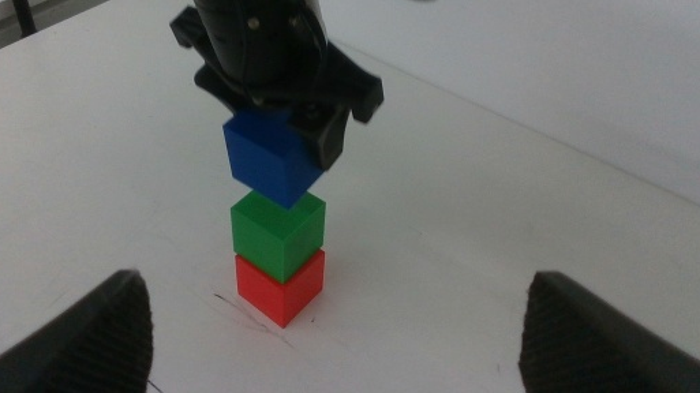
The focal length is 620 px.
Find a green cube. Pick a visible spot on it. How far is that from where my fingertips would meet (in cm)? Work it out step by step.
Where the fingertips would meet: at (343, 311), depth ≈ 11.9 cm
Green cube: at (276, 234), depth ≈ 42.8 cm
Ahead = object depth - fingertip depth = 42.8 - 11.9 = 30.9 cm
Right of the fingertips ≈ -2.9 cm
Down from the fingertips ≈ 2.9 cm
Total distance = sqrt(ahead^2 + right^2 + down^2) = sqrt(30.9^2 + (-2.9)^2 + 2.9^2) = 31.2 cm
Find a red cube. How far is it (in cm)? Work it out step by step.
Position in the image: (276, 298)
Edge pixels: (239, 292), (320, 287)
Size in the image = sqrt((320 - 239)^2 + (292 - 287)^2) = 81 px
Actual size ≈ 6.7 cm
Distance = focal length * actual size / size in the image = 620 * 6.7 / 81 = 51.3 cm
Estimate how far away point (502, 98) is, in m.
0.68
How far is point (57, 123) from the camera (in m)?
0.66
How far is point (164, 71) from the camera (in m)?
0.73
